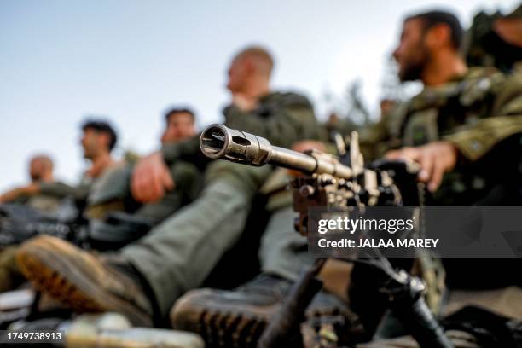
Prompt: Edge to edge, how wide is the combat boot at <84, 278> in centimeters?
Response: 10.2 cm.

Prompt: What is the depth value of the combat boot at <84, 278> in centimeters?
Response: 97.1 cm.

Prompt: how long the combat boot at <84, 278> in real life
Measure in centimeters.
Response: 26.4 cm.

